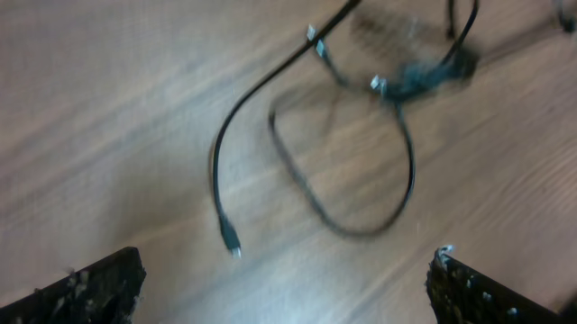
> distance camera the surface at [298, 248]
0.298 m
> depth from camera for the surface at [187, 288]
0.265 m
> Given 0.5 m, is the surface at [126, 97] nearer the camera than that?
Yes
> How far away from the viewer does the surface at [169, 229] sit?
0.262 m
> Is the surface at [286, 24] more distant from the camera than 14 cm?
Yes
